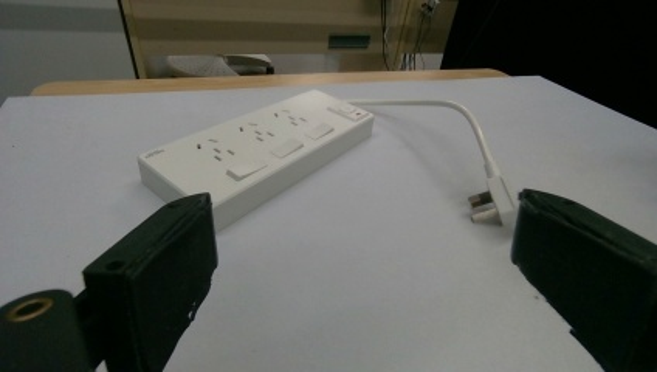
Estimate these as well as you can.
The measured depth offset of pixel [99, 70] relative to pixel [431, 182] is 86.1 cm.
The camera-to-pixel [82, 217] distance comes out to 23.1 cm.
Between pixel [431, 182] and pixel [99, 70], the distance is 131.4 cm.
